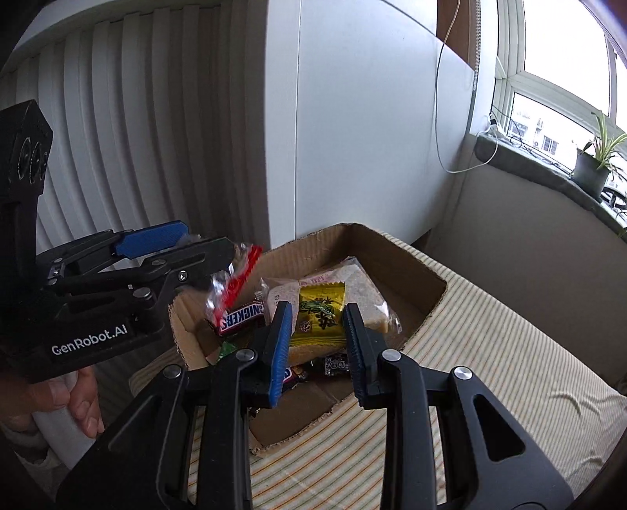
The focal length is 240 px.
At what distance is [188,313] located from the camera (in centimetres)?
21.8

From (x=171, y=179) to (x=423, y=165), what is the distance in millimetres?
461

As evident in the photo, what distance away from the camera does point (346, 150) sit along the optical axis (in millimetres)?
281

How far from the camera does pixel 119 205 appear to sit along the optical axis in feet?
0.769

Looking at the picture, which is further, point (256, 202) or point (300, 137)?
point (256, 202)

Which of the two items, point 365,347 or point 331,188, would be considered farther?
point 331,188

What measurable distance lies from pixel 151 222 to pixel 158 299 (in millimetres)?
274

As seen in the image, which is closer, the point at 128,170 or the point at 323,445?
the point at 323,445

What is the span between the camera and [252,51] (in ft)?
0.500

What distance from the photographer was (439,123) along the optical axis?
41.4 centimetres

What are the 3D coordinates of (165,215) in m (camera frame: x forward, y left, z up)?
(0.289, 0.209, 0.045)

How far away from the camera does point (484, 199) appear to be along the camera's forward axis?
0.583 m

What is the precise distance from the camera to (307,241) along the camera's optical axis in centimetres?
29.5

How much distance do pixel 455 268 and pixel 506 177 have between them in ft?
1.192

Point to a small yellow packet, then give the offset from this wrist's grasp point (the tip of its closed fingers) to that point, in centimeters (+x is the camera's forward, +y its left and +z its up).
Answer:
(319,316), offset (-2.5, -0.1, 0.6)

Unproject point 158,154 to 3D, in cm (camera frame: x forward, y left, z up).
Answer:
(24.1, 19.7, 11.7)

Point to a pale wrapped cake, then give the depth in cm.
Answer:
(365, 290), 21.7 cm

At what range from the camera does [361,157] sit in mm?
306

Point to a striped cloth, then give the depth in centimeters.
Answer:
(510, 353), 21.6 centimeters

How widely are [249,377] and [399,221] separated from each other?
486 mm
